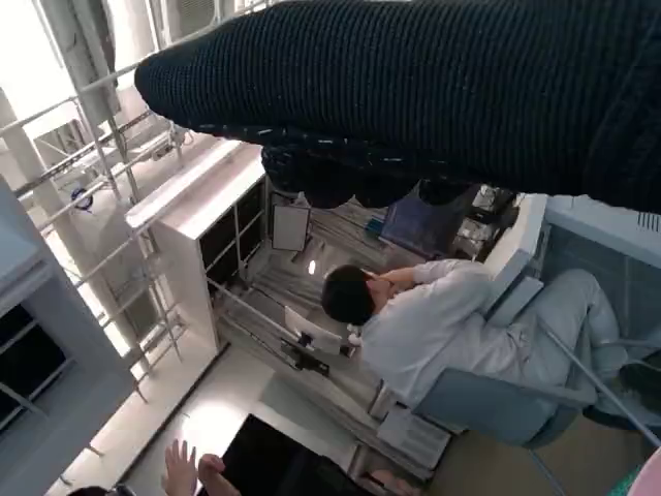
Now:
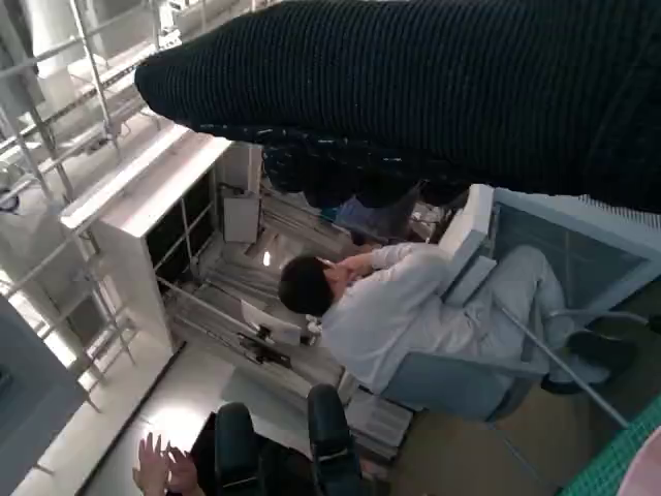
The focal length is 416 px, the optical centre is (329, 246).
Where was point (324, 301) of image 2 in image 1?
[366, 312]
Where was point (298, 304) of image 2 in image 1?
[340, 312]
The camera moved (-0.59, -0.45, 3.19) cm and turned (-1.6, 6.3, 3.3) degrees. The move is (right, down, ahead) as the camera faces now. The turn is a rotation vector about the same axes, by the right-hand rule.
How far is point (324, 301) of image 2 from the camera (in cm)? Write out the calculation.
Same point in image 1: (366, 312)
Lens distortion: small
Corrected for the turn = (366, 312) rotated by (1.6, -6.3, -3.3) degrees = (323, 299)
Disparity in y = 299 − 301 = -2 px, too small to triangulate
Estimated depth ≈ 117.0 cm
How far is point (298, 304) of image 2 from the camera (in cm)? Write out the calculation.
Same point in image 1: (340, 312)
Lens distortion: small
Corrected for the turn = (340, 312) rotated by (1.6, -6.3, -3.3) degrees = (298, 301)
Disparity in y = 301 − 304 = -3 px, too small to triangulate
Estimated depth ≈ 118.2 cm
